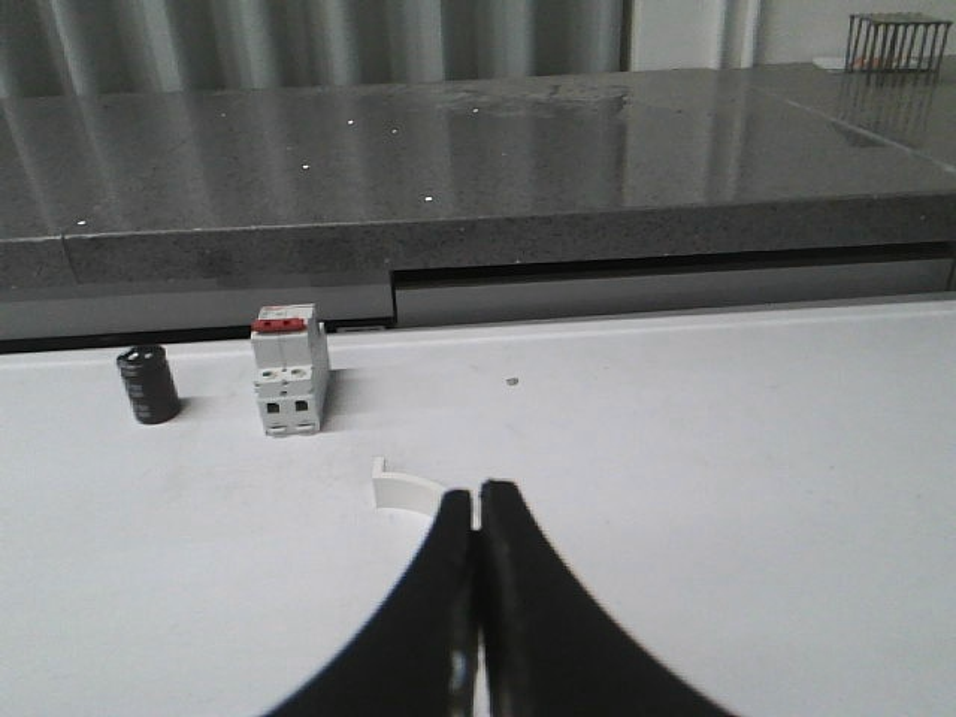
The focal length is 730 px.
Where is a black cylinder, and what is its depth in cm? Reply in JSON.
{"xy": [144, 369], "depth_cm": 46.1}
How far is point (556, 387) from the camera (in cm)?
50.9
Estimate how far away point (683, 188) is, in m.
0.578
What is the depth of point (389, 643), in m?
0.073
